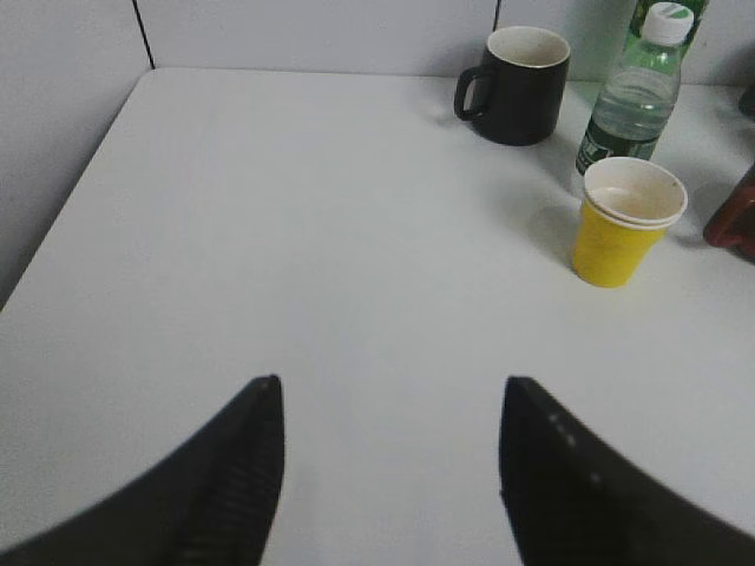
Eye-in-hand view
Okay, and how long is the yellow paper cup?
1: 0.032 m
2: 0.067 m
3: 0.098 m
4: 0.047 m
3
